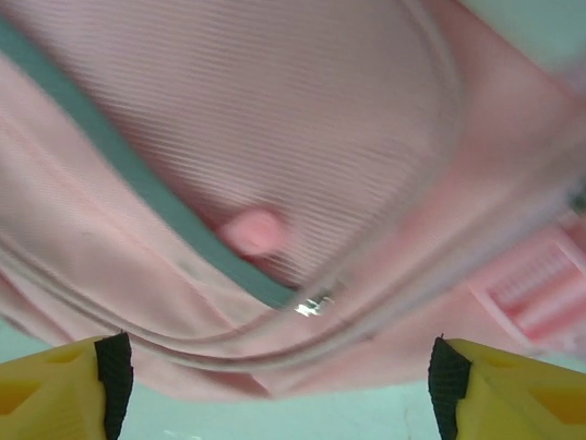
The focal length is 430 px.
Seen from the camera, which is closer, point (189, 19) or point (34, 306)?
point (189, 19)

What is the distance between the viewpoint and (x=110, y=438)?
85 millimetres

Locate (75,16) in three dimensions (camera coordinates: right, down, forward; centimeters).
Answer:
(-7.4, -6.9, 13.9)

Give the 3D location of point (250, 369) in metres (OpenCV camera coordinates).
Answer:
(-0.017, 0.059, 0.172)

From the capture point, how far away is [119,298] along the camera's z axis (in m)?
0.171

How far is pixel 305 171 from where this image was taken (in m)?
0.139

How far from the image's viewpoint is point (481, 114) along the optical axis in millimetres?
126

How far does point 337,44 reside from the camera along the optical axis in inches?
5.01

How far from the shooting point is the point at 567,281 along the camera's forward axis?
140mm

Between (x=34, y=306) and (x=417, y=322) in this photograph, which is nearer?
(x=417, y=322)

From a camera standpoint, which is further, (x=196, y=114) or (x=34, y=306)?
(x=34, y=306)

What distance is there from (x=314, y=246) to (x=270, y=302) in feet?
0.088

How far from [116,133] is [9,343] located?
283mm

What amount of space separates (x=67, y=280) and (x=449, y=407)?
5.90 inches

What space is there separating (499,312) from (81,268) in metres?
0.157

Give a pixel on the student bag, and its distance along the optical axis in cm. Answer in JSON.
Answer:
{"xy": [256, 107], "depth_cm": 13.6}

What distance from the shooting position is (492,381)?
7.3cm

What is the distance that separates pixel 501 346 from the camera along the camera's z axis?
0.151 metres
